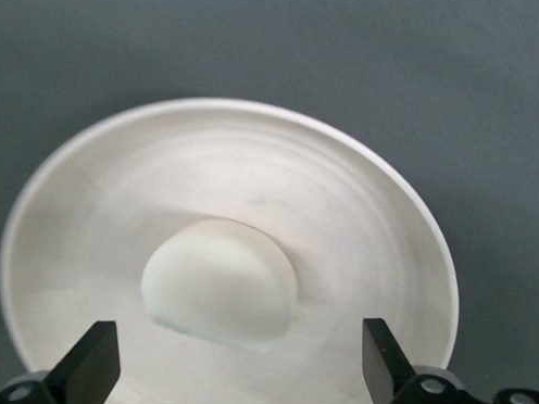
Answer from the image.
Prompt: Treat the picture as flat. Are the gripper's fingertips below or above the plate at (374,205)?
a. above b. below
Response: b

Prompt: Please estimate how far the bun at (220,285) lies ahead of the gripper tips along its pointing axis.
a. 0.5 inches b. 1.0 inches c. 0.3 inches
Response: b

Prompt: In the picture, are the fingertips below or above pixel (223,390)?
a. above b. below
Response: a

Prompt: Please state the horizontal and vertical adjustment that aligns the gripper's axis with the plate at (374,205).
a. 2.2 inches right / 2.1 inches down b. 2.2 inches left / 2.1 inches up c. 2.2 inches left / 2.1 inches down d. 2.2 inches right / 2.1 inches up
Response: d

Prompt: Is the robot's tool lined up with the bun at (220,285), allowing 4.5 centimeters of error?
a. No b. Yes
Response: b

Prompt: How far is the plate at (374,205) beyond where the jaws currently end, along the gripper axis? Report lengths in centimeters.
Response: 2.0 centimeters

